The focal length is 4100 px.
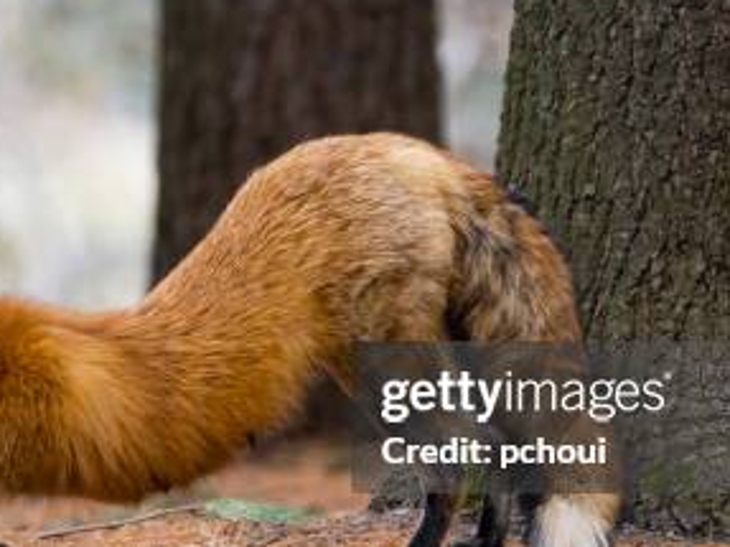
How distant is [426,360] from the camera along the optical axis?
37.0 ft

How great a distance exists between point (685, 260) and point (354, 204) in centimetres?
95

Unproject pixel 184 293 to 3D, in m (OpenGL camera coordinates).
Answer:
(-0.51, -0.06, -11.67)

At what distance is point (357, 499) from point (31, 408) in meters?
4.93

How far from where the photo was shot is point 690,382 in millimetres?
11639

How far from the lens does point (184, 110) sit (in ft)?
63.7

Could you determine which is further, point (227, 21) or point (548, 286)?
point (227, 21)

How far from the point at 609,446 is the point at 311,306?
91 cm

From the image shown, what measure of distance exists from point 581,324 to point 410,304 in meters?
0.64

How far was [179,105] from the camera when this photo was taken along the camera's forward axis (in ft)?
63.8

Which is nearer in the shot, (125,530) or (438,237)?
(438,237)

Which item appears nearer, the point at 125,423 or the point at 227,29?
the point at 125,423

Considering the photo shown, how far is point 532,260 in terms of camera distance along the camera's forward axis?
11244mm

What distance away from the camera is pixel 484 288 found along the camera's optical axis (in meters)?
11.3

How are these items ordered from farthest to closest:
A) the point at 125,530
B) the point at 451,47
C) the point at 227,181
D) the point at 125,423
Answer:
1. the point at 451,47
2. the point at 227,181
3. the point at 125,530
4. the point at 125,423

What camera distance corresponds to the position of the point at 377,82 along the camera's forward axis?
19.6 m

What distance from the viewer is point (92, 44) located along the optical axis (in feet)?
118

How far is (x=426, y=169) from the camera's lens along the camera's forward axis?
11442 mm

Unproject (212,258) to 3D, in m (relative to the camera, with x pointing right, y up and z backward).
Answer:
(-0.44, 0.04, -11.70)

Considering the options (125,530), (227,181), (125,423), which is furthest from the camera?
(227,181)

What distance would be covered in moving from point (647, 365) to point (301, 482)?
6.72m

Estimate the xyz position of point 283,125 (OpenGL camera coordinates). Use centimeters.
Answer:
(-38, 69, -1931)

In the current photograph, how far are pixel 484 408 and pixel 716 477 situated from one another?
2.57 feet
